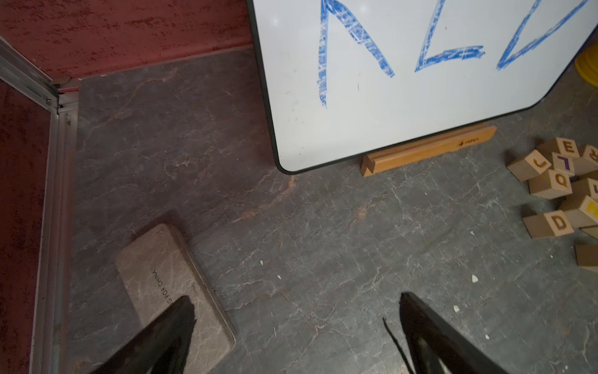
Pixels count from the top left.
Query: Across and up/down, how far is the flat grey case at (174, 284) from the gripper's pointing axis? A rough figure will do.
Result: 14 cm left / 11 cm down
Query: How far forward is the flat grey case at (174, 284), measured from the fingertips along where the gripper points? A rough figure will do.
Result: 10 cm
